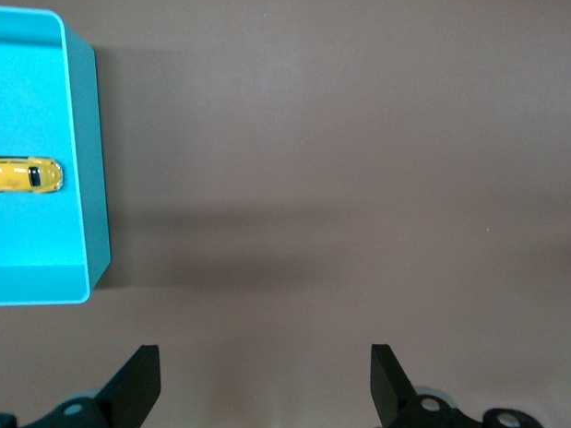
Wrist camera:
**What is the depth value of the car seen at (x=29, y=173)? A rough figure will do.**
About 45 cm

**Check whether the distance from the camera to point (x=263, y=242) is below 30 cm.**
No

**I'd like to know the distance between point (x=180, y=326) and the car seen at (x=29, y=173). A rough figure will do.**
About 30 cm

**What's the depth of point (x=233, y=327) in this frame? A rough figure will do.**
About 58 cm

**Where along the depth axis is point (x=517, y=49), counting from the camera? A rough figure will do.**
About 52 cm

**Find the depth of point (x=313, y=231). A rough figure will do.**
About 55 cm

